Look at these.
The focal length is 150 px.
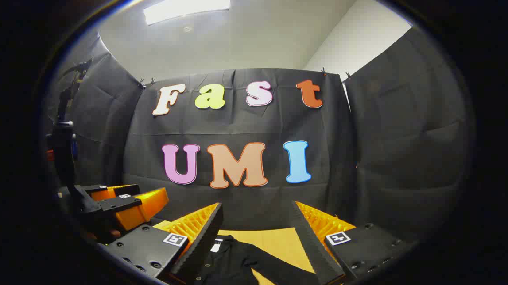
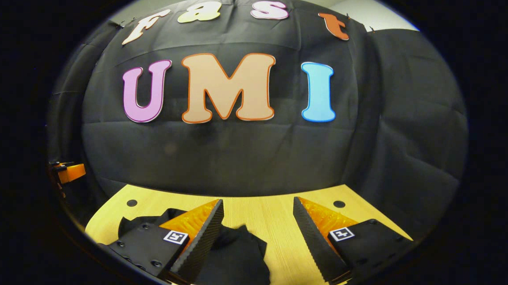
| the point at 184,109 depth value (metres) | 0.510 |
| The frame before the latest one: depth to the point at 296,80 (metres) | 1.045 |
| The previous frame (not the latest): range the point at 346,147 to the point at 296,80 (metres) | 0.701 |
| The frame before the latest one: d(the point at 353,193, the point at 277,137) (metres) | 0.729 |
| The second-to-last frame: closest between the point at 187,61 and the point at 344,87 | point at 344,87 |
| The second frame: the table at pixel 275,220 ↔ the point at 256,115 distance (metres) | 0.442 |
